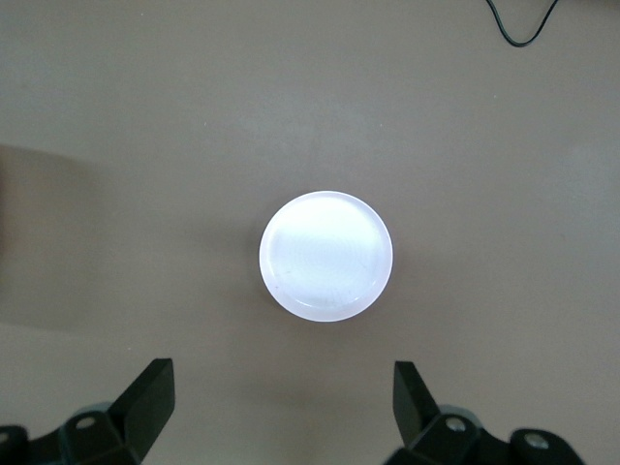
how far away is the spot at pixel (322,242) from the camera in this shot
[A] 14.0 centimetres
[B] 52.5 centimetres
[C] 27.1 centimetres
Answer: [B] 52.5 centimetres
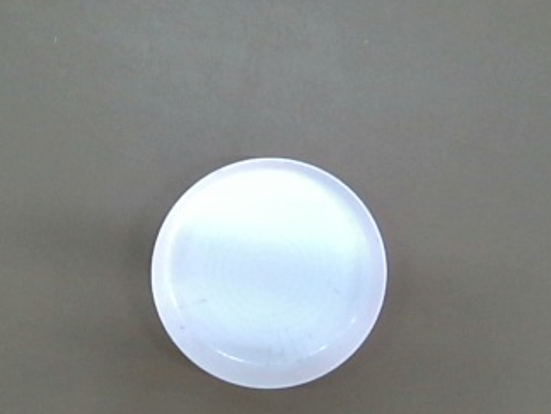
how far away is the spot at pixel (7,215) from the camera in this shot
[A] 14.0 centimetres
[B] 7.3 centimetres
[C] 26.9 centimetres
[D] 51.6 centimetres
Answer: [D] 51.6 centimetres
